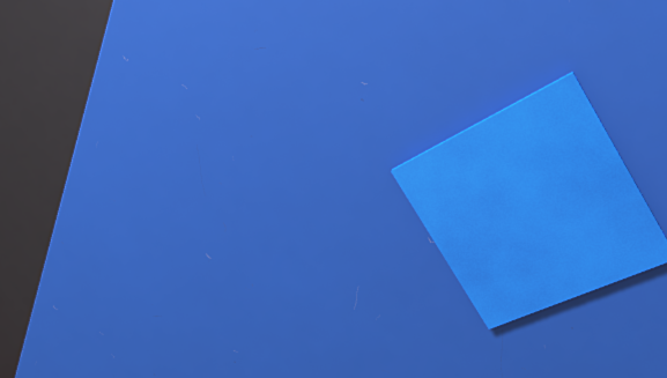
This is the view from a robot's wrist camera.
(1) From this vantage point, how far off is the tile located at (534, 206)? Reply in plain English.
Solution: The tile located at (534, 206) appears at a camera distance of 278 mm.
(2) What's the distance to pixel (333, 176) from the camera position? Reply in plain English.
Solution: The distance from the camera to pixel (333, 176) comes out to 315 mm.
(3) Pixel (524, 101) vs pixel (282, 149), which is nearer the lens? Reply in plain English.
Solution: Of pixel (524, 101) and pixel (282, 149), the camera is closer to pixel (524, 101).
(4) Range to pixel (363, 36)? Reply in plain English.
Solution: Pixel (363, 36) appears at a camera distance of 284 mm.
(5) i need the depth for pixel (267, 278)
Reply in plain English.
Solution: The camera depth at pixel (267, 278) is 353 mm.
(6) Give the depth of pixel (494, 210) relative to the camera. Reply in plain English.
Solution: The estimated depth of pixel (494, 210) from the camera is 286 mm.
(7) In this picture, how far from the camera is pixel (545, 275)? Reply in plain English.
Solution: From the lens, pixel (545, 275) is about 288 mm away.
